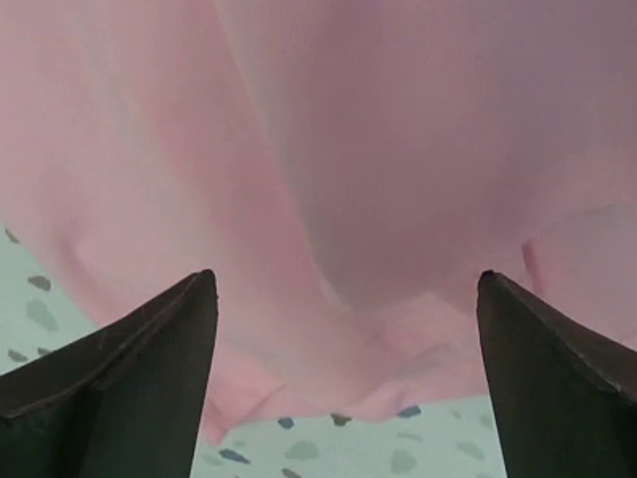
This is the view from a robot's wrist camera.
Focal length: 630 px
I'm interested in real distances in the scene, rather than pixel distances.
How long would a straight line from point (567, 337) to point (182, 299) be?
Estimated: 7.1 cm.
What is the distance between the camera and point (567, 337)?
10.0 cm or so.
Of point (244, 433) and point (260, 121), is the latter farther from the camera? (Y/N)
N
